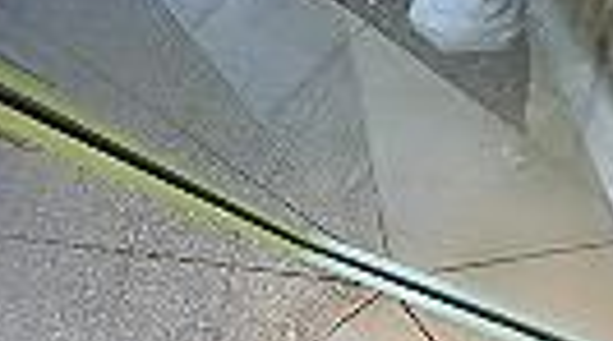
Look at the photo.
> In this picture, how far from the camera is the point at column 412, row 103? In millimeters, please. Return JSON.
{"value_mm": 1122}
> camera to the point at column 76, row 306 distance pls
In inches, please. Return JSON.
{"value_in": 62.3}
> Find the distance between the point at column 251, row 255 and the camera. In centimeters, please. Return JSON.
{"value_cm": 130.0}
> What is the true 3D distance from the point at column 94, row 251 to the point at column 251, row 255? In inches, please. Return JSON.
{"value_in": 31.0}
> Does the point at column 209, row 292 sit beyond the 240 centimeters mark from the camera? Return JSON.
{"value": false}
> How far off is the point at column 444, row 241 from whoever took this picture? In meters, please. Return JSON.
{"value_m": 1.011}
